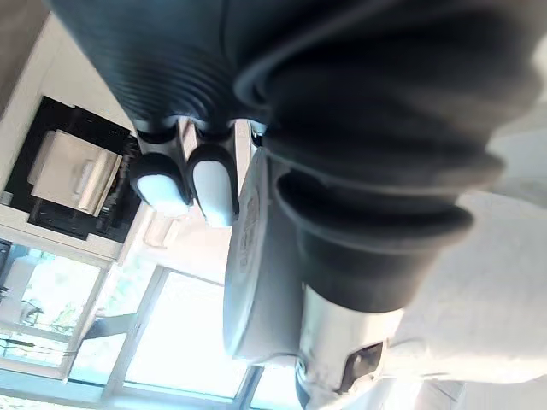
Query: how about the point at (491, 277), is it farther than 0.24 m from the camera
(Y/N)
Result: N
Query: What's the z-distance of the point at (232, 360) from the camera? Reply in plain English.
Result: 0.101 m from the camera.
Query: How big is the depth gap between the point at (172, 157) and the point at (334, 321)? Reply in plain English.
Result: Around 0.036 m deeper.
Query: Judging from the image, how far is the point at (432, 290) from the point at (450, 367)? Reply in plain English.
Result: Approximately 0.040 m.
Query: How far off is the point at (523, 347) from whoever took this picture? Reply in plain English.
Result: 0.106 m, roughly.
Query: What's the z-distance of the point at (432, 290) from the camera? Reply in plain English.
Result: Looks like 0.094 m.
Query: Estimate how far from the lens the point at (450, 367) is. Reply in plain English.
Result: It's about 0.106 m away.
